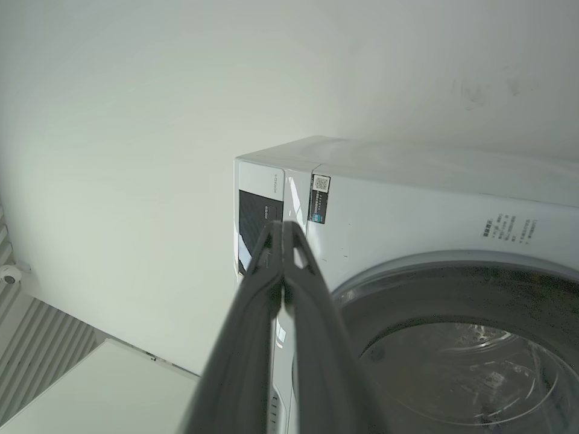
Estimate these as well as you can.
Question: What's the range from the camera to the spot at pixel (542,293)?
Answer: That's 30.4 centimeters.

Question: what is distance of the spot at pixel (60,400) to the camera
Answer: It's roughly 127.1 centimeters from the lens.

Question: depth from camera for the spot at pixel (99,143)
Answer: That's 115.1 centimeters.

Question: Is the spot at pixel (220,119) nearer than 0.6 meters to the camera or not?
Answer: No.

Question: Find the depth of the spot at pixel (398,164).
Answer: Depth: 47.7 centimeters.

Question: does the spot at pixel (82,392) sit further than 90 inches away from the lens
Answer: No.

